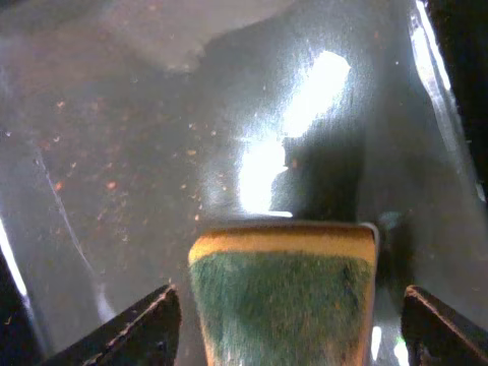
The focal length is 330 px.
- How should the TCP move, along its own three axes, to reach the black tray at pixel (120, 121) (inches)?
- Left 2.4 inches, up 1.6 inches, forward 1.8 inches.
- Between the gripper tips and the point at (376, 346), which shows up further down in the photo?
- The point at (376, 346).
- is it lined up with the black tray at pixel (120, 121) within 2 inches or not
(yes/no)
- No.
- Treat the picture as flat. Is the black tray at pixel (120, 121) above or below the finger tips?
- Above.
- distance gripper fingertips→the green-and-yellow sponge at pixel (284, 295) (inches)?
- Roughly 0.1 inches.
